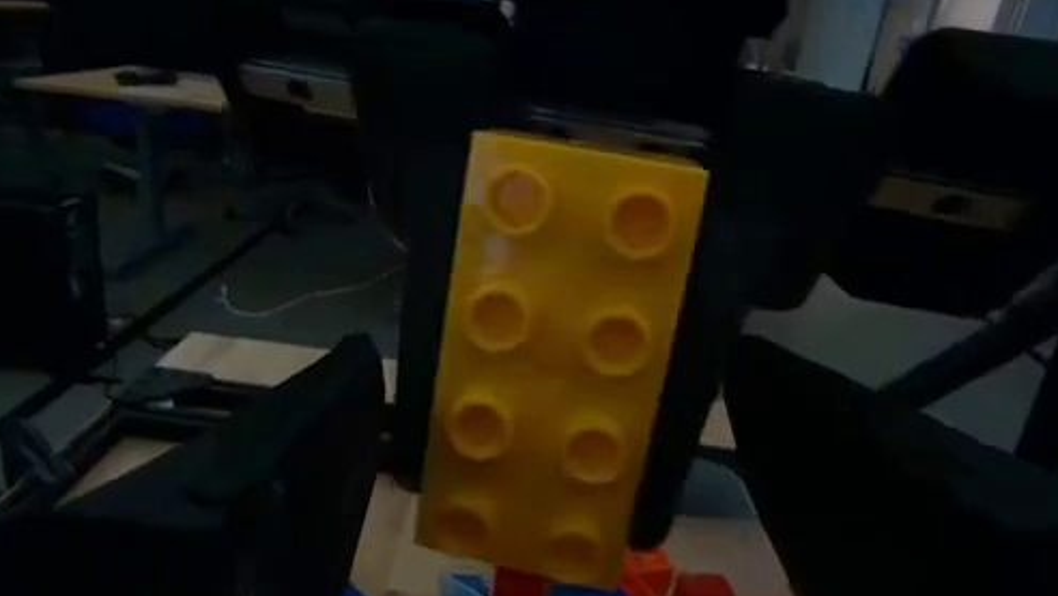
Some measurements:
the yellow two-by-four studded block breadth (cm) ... 3.1
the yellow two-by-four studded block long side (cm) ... 6.1
